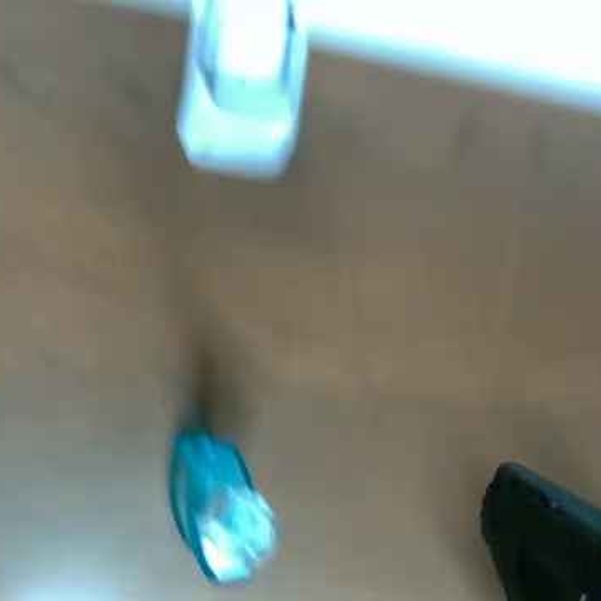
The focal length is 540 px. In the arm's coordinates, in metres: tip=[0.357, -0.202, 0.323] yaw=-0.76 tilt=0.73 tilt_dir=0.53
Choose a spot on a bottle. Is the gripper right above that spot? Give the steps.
Bottle: at (246, 50)
Where the gripper would land: (116, 445)
Error right in the picture ≈ 0.081 m
Error up in the picture ≈ 0.302 m
Picture right, in the arm's axes = (cos(yaw), sin(yaw)) = (cos(-0.76), sin(-0.76)) = (0.725, -0.689)
Picture up, in the arm's axes = (-sin(yaw), cos(yaw)) = (0.689, 0.725)
Move = error right × picture right + error up × picture up = 0.081 × (0.725, -0.689) + 0.302 × (0.689, 0.725) = (0.267, 0.163) m
Target = tip + move = (0.357, -0.202) + (0.267, 0.163) = (0.624, -0.039) m
Length of the move = √(0.267² + 0.163²) = 0.313 m
Lined up (within 0.02 m)? 0.313 ≥ 0.02, so no
